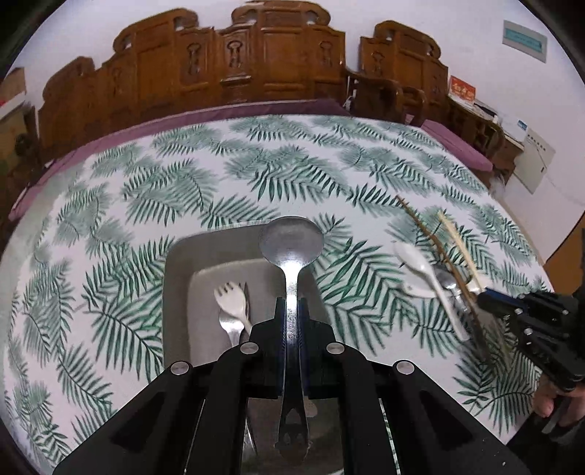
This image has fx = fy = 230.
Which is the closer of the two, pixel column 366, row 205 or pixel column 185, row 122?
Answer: pixel column 366, row 205
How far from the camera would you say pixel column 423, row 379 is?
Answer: 2.3 inches
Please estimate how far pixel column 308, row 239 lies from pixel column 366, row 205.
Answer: 8.1 inches
